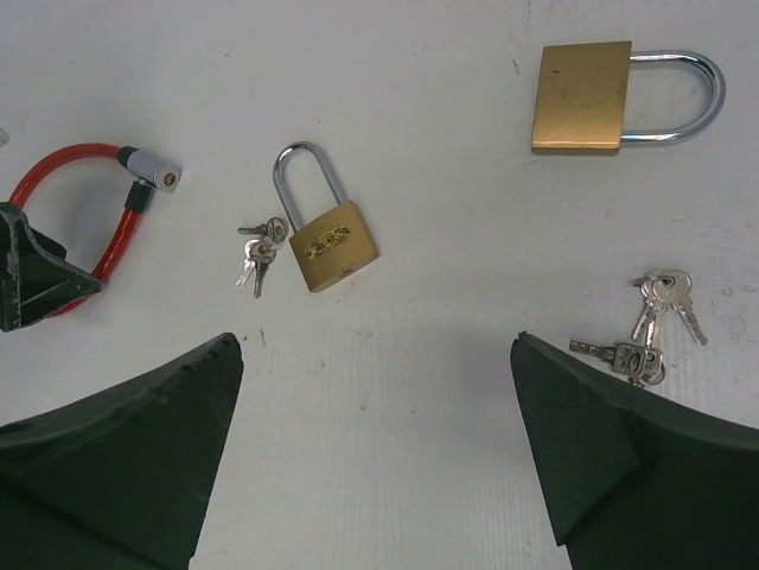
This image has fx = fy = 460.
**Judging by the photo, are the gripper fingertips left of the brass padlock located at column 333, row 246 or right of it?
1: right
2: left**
1

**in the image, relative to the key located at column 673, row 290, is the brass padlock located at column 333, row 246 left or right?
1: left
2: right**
1

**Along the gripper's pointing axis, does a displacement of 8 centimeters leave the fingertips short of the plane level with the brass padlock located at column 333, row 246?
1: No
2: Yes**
2

